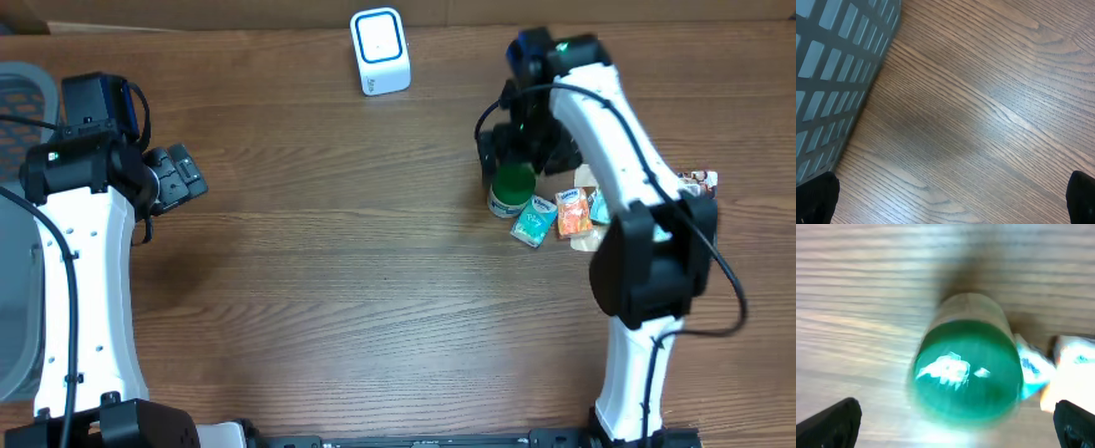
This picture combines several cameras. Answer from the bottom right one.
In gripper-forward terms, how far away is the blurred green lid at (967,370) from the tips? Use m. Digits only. 0.024
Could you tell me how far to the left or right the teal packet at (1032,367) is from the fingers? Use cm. 6.4 right
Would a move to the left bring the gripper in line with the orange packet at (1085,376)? no
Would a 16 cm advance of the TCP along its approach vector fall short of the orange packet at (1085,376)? no
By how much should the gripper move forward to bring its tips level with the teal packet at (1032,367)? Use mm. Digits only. 77
